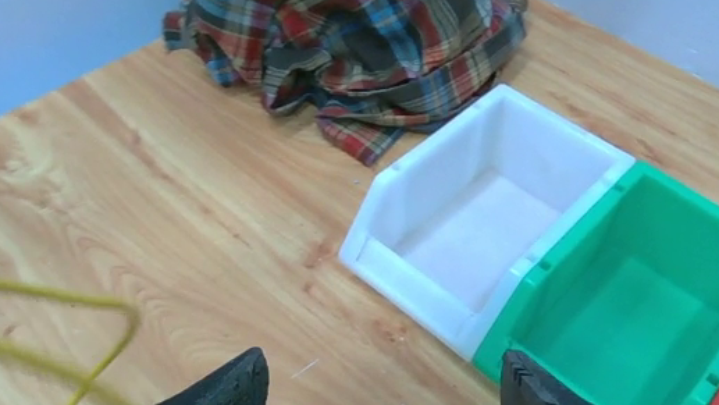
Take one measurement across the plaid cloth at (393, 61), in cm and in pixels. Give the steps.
Physical size ~ 27.5 cm
Edges: (203, 61), (506, 61)
Size in the image = 506 - 203 = 303 px
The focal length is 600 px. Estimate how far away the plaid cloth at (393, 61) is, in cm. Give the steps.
Distance from the camera = focal length * physical size / size in the image = 600 * 27.5 / 303 = 54.5 cm
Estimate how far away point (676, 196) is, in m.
0.40
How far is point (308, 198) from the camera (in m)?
0.49
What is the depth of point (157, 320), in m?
0.42
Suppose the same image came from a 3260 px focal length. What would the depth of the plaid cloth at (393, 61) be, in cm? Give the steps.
Distance from the camera = focal length * physical size / size in the image = 3260 * 27.5 / 303 = 295.9 cm
